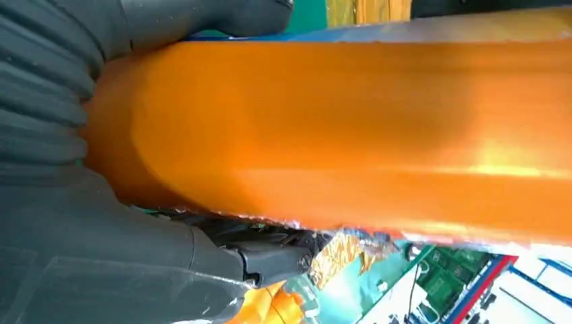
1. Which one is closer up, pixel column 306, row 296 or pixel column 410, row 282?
Pixel column 306, row 296
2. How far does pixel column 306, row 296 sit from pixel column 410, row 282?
511 mm
